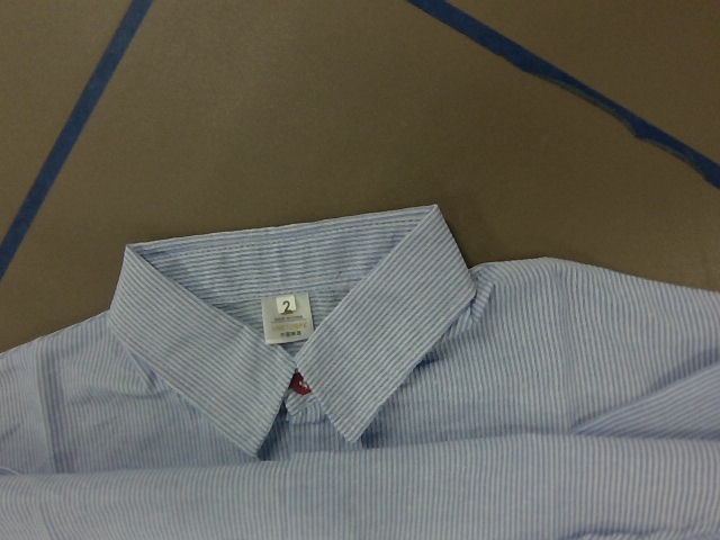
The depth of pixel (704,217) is 25.7 centimetres.
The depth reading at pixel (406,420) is 26.9 centimetres.
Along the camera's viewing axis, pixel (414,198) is 26.9 centimetres out.
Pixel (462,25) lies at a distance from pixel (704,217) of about 15.4 centimetres.
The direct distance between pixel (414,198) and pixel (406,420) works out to 11.5 centimetres.
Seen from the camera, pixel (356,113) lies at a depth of 27.0 centimetres.
